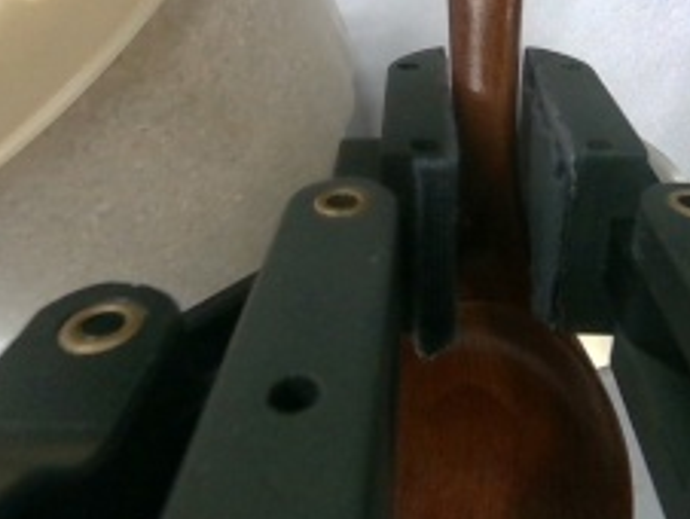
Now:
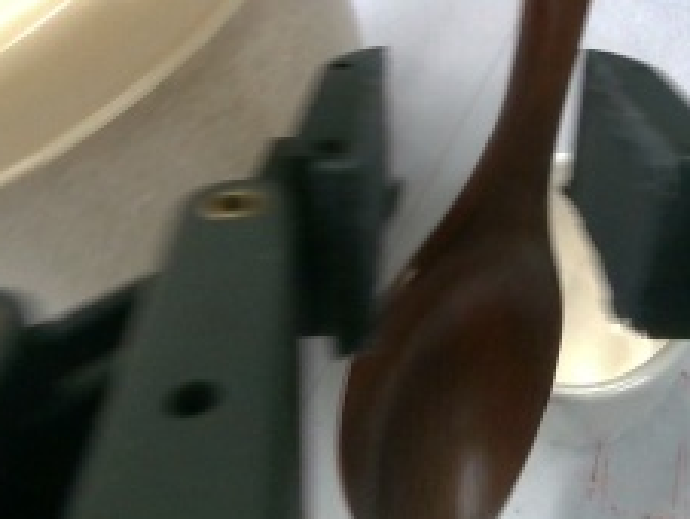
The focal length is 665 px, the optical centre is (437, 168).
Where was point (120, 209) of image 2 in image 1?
[79, 218]
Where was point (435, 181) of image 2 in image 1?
hidden
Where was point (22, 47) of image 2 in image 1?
out of view
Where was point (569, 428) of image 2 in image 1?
hidden
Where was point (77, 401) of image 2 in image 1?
on the gripper
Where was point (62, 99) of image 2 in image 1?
out of view
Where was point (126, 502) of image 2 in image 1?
on the gripper
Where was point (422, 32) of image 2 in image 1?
out of view
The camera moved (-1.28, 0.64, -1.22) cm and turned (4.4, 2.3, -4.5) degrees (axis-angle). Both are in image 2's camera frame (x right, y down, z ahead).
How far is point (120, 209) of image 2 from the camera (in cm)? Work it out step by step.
Match in image 1: (79, 218)
Lens distortion: small
With the camera's turn undone = (79, 218) rotated by (-4.4, -2.3, 4.5) degrees = (36, 241)
Parallax in x = 36 − 120 = -84 px
Pixels from centre = 36 − 437 = -401 px
Depth = (focal length × move right − pixels from centre × move ahead) ÷ parallax = (665 × (-1.28) − (-401) × (-1.22)) ÷ (-84) = (-851.2 − 489.22) ÷ (-84) = -1340.42 ÷ (-84) = 16.0 cm
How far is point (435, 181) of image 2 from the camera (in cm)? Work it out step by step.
Match in image 1: hidden, so can't triangulate
Depth ≈ 25.7 cm
